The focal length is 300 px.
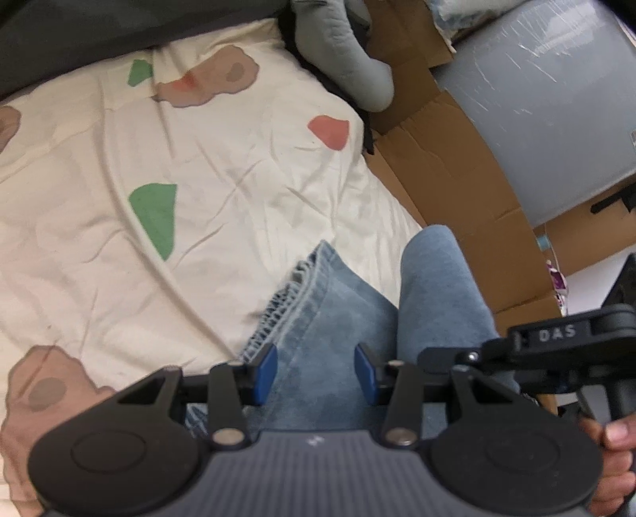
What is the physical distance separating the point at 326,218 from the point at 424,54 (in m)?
0.43

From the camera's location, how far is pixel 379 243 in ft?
1.38

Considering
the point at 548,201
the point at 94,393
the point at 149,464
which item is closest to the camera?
the point at 149,464

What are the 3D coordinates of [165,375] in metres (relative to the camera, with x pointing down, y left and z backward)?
(0.033, 0.049, -0.083)

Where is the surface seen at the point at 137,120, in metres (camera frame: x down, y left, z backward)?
(-0.157, 0.180, -0.225)

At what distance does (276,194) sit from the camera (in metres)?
0.32

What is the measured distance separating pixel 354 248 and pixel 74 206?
0.32m

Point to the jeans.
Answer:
(286,302)

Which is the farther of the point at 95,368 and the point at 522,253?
the point at 522,253

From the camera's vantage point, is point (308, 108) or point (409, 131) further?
point (409, 131)

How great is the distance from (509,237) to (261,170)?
52.0cm

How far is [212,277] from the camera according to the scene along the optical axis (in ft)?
0.77

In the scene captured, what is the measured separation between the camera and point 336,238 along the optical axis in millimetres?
360

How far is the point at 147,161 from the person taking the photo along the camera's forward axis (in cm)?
22.2

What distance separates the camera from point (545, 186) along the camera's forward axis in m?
0.47

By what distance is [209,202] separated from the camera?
25.5 centimetres

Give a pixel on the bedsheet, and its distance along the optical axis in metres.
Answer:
[119, 278], 0.181 metres

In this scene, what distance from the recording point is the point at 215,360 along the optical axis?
0.698 ft

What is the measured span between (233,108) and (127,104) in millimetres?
129

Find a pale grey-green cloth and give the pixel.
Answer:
(350, 52)
